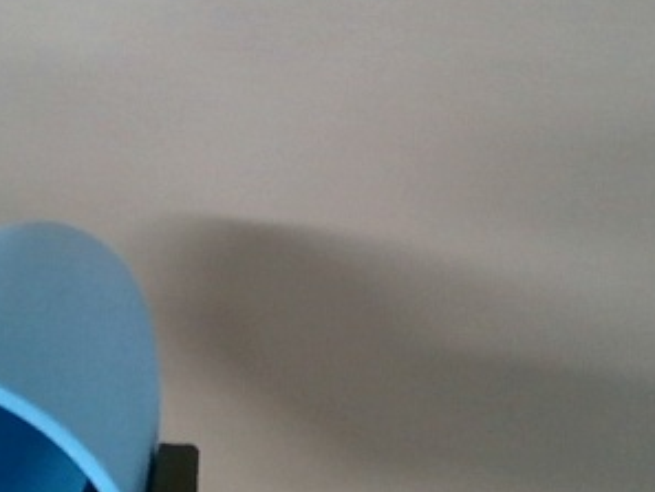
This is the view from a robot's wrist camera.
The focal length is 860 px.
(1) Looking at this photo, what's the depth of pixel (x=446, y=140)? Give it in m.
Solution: 0.262 meters
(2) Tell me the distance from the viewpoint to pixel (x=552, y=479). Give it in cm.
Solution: 28.3 centimeters
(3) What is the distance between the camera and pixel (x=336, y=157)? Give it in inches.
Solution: 10.6 inches
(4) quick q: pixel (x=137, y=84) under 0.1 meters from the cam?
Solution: no
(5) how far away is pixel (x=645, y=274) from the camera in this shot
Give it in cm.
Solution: 26.2 centimeters
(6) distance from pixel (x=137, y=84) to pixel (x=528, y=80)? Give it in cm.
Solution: 12.2 centimeters
